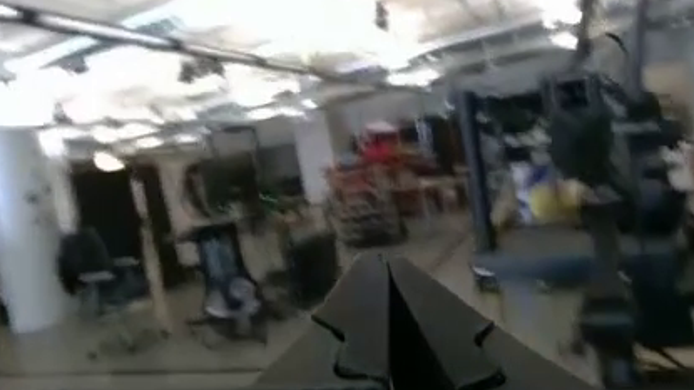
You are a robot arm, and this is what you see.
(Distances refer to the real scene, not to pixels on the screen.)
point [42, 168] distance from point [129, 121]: 0.7 meters.
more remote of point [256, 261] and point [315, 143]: Point [315, 143].
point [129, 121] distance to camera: 4.4 meters.
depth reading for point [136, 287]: 3.6 meters.
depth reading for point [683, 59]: 4.2 meters.
